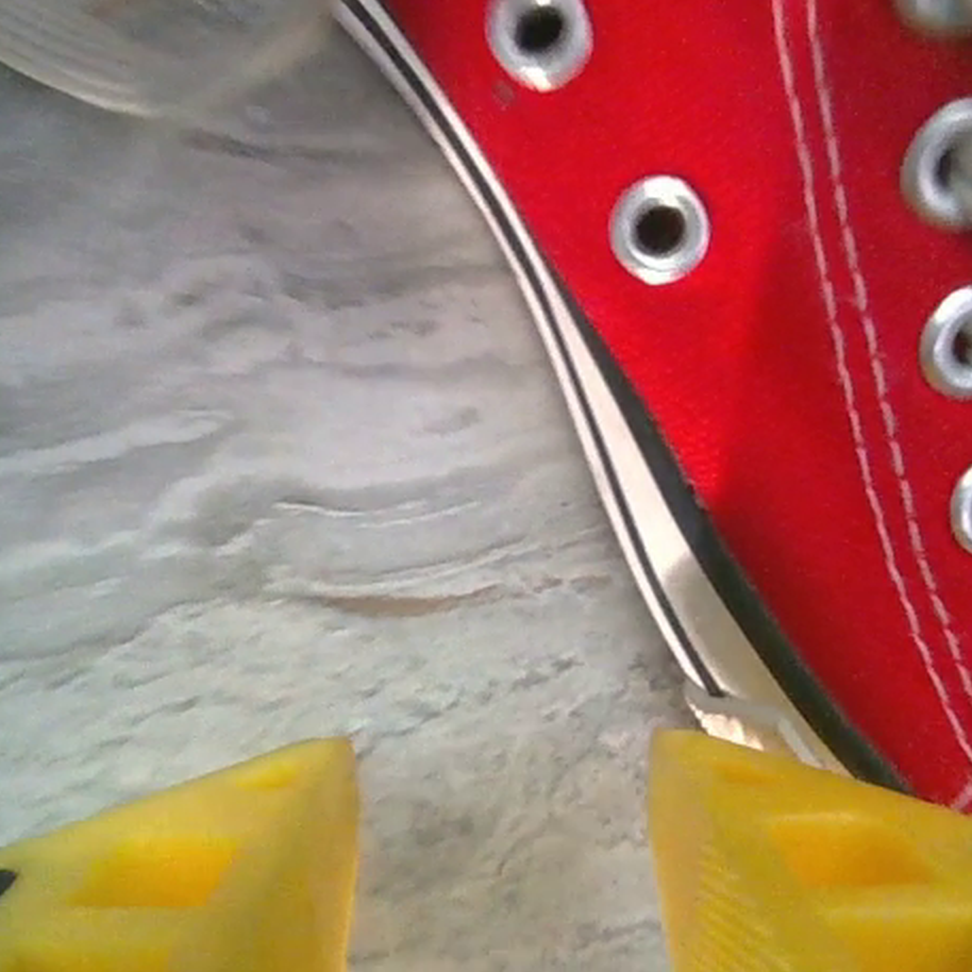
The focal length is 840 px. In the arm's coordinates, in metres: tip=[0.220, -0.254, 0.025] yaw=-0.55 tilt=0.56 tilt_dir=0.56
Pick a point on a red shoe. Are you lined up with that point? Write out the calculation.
Red shoe: at (798, 235)
Going straight down, the gripper lands at: (470, 748)
Gap right in the image ≈ 0.017 m
Gap up in the image ≈ 0.053 m
Image right, in the arm's axes = (cos(yaw), sin(yaw)) = (cos(-0.55), sin(-0.55)) = (0.853, -0.523)
Image up, in the arm's axes = (-sin(yaw), cos(yaw)) = (0.523, 0.853)
Move = gap right × image right + gap up × image up = 0.017 × (0.853, -0.523) + 0.053 × (0.523, 0.853) = (0.042, 0.036) m
New position = tip + move = (0.220, -0.254) + (0.042, 0.036) = (0.262, -0.218) m
Length of the move = √(0.042² + 0.036²) = 0.055 m
Lined up (within 0.02 m)? 0.055 ≥ 0.02, so no
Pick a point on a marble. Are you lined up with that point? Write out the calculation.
Marble: at (188, 468)
Going straight down, the gripper lands at: (470, 748)
Gap right in the image ≈ -0.034 m
Gap up in the image ≈ 0.035 m
Image right, in the arm's axes = (cos(yaw), sin(yaw)) = (cos(-0.55), sin(-0.55)) = (0.853, -0.523)
Image up, in the arm's axes = (-sin(yaw), cos(yaw)) = (0.523, 0.853)
Move = gap right × image right + gap up × image up = -0.034 × (0.853, -0.523) + 0.035 × (0.523, 0.853) = (-0.011, 0.048) m
New position = tip + move = (0.220, -0.254) + (-0.011, 0.048) = (0.209, -0.206) m
Length of the move = √((-0.011)² + 0.048²) = 0.049 m
Lined up (within 0.02 m)? 0.049 ≥ 0.02, so no
